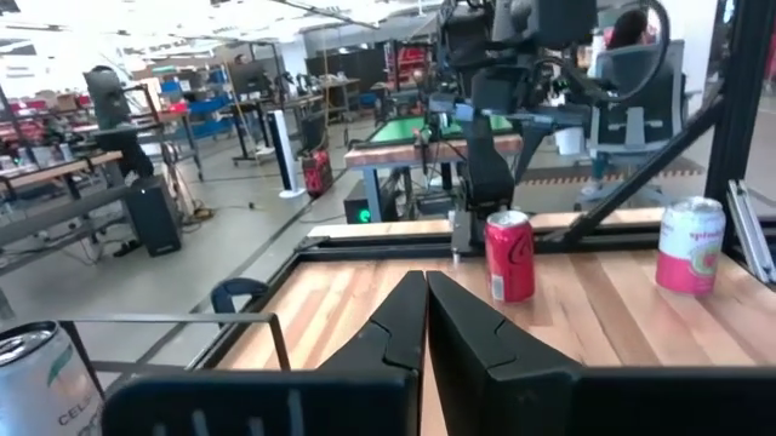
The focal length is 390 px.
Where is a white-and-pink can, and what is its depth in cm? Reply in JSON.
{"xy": [694, 217], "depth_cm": 48.9}
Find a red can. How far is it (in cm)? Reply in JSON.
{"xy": [507, 228], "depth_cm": 52.1}
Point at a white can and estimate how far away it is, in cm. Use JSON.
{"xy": [50, 395], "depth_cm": 25.9}
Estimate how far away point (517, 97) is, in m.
0.410
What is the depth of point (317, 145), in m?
4.832
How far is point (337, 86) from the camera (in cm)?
491.2
